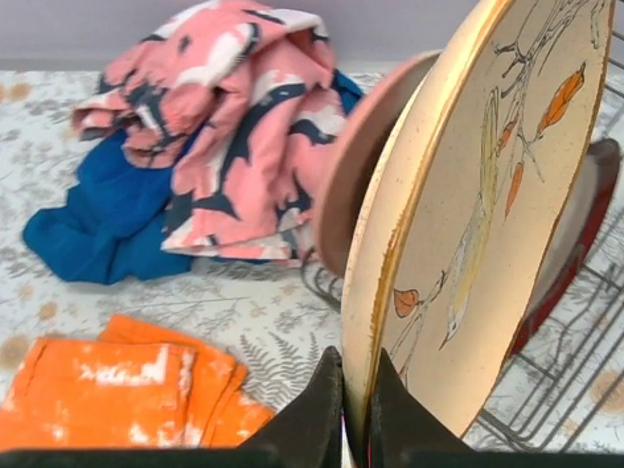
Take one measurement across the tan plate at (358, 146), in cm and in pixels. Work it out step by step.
Actual span ~ 14.8 cm
Edge pixels: (319, 254), (401, 64)
Span in pixels = sqrt((401 - 319)**2 + (254 - 64)**2) = 207 px
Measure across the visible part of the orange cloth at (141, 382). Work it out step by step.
Actual span ~ 23.6 cm
Edge pixels: (10, 389), (244, 378)
Span in pixels = sqrt((244 - 10)**2 + (389 - 378)**2) = 234 px
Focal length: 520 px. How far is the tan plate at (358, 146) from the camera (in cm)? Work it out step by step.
Depth = focal length * actual span / span in pixels = 520 * 14.8 / 207 = 37.2 cm
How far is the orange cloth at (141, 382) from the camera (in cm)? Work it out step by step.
Depth = focal length * actual span / span in pixels = 520 * 23.6 / 234 = 52.4 cm
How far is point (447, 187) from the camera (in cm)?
15.4
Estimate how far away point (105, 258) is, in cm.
52.3
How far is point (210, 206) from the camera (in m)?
0.496
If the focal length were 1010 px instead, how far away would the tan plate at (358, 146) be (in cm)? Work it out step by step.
Depth = focal length * actual span / span in pixels = 1010 * 14.8 / 207 = 72.2 cm
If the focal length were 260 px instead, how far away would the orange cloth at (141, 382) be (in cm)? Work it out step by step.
Depth = focal length * actual span / span in pixels = 260 * 23.6 / 234 = 26.2 cm
